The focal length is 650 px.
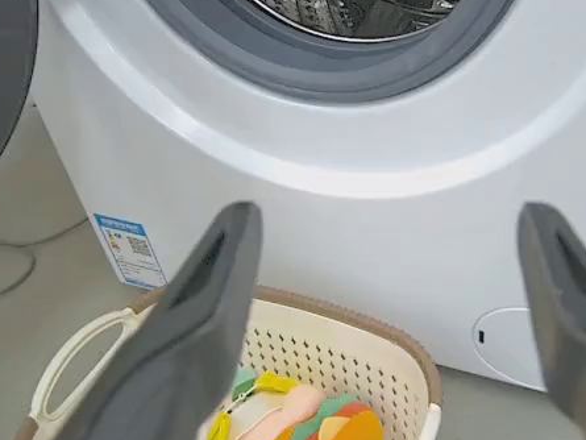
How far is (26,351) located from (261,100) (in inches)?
18.23

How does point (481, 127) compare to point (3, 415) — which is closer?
point (481, 127)

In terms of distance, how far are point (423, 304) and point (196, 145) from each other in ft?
0.825

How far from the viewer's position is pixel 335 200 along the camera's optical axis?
1.817ft

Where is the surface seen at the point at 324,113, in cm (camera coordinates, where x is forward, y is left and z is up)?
(52.3, -2.6, 8.7)

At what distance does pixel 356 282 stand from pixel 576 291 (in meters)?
0.528

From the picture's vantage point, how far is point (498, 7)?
396 millimetres

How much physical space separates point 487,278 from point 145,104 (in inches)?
13.28

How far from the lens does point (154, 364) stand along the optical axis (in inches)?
3.28

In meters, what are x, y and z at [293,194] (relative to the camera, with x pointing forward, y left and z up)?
(0.575, -0.001, 0.024)

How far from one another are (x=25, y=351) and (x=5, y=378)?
39 mm

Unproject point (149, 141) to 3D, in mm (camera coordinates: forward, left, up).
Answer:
(619, 132, 74)

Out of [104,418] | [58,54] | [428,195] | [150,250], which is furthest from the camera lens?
[150,250]

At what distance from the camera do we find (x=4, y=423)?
73.4cm

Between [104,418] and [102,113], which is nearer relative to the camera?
[104,418]

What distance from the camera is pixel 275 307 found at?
1.940 ft

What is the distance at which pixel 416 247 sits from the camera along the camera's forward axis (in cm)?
54.6

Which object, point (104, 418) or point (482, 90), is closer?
point (104, 418)

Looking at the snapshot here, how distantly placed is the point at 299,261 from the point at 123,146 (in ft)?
0.664

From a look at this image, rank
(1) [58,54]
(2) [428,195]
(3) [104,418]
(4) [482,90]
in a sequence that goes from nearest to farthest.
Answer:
(3) [104,418], (4) [482,90], (2) [428,195], (1) [58,54]

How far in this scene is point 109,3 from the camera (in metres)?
0.557

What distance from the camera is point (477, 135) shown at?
0.465m

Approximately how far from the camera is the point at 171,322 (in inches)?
3.51
